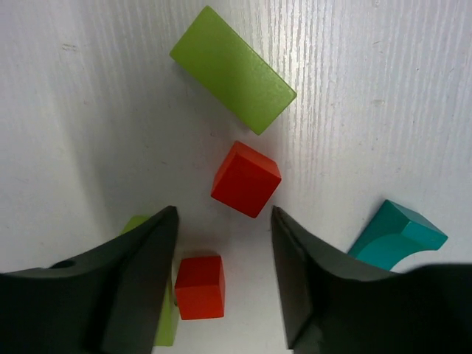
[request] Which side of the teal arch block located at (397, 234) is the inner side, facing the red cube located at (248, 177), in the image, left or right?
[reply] Left
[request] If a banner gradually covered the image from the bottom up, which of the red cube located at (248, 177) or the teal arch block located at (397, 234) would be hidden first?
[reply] The teal arch block
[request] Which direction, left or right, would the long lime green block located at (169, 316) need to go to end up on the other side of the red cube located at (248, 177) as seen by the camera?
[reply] Right
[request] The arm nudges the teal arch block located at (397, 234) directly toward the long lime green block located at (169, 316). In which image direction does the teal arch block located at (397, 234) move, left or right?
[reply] Left
